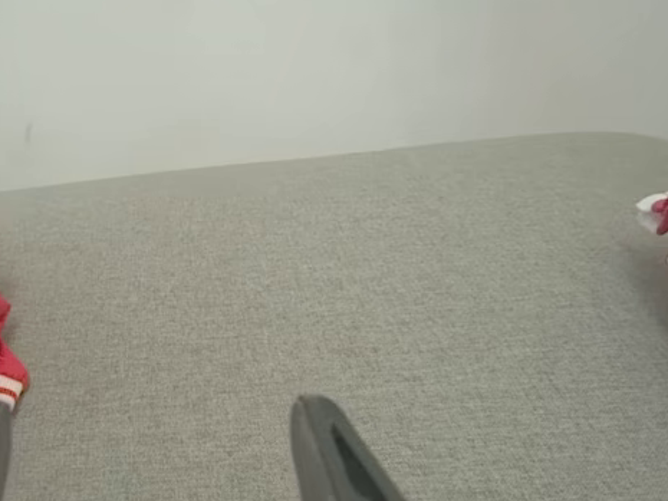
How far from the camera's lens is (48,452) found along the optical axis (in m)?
0.222

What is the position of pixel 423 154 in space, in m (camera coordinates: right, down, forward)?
(0.056, -0.062, 0.512)

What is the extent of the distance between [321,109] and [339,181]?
232mm

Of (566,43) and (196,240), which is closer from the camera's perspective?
(196,240)

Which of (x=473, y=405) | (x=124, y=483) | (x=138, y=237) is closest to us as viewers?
(x=124, y=483)

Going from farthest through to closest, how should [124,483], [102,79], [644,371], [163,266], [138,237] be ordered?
[102,79], [138,237], [163,266], [644,371], [124,483]

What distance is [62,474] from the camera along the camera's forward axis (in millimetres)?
214

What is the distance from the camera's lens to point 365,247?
35.6cm

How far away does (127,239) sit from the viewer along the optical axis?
0.367 m

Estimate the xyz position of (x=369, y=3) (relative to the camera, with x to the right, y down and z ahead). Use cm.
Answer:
(2.4, -19.7, 64.0)

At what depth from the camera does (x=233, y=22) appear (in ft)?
2.041

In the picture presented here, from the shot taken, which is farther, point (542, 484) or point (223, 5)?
point (223, 5)

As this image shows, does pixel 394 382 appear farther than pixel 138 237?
No

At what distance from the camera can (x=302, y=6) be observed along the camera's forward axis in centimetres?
62.9

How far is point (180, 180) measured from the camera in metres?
0.465

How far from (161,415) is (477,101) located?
0.516 m

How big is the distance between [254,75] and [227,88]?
25mm

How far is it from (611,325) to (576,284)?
31mm

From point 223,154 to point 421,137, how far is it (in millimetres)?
177

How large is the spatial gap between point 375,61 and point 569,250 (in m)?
0.348

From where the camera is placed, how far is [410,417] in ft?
0.815

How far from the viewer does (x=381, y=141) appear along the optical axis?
0.685m

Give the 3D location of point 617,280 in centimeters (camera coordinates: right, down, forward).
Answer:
(11.8, 1.5, 33.4)
